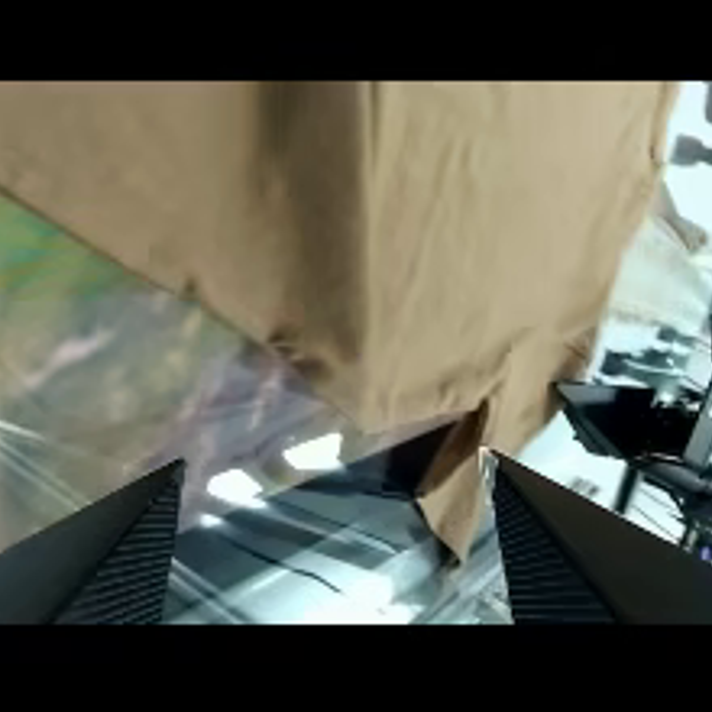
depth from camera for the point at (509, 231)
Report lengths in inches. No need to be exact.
18
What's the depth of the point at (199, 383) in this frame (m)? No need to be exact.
0.32
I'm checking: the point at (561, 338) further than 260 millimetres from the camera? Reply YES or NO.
YES
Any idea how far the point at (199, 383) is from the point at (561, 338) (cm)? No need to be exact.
37
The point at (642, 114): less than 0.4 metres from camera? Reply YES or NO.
NO
